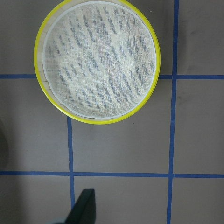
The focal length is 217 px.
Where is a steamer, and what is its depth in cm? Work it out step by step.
Location: (98, 61)
Endpoints: (33, 62), (160, 62)
Apparent span = 160 − 33 = 127 px
True span ≈ 22.6 cm
Distance from the camera = focal length × true span / apparent span = 217 × 22.6 / 127 = 38.6 cm
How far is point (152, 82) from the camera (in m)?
0.383
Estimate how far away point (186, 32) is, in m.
0.470
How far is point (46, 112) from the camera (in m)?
0.509
